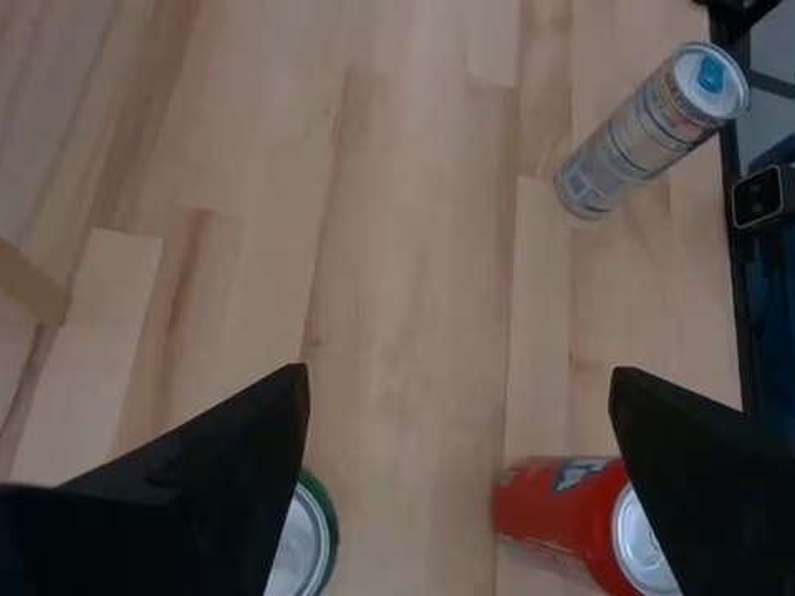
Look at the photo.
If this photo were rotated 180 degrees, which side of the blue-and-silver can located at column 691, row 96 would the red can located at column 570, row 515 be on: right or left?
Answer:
Right.
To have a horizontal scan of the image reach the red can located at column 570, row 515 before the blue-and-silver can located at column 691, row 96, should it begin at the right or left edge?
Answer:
Left.
